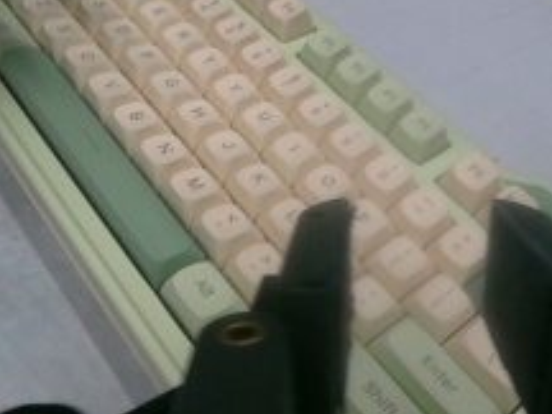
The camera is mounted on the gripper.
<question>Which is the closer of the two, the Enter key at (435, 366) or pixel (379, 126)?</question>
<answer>the Enter key at (435, 366)</answer>
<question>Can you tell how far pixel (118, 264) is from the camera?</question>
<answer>18.0cm</answer>
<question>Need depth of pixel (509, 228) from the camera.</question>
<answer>8.8cm</answer>
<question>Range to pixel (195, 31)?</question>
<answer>24.2cm</answer>
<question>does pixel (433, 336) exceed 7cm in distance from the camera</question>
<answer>yes</answer>
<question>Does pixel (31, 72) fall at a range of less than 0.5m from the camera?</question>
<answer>yes</answer>
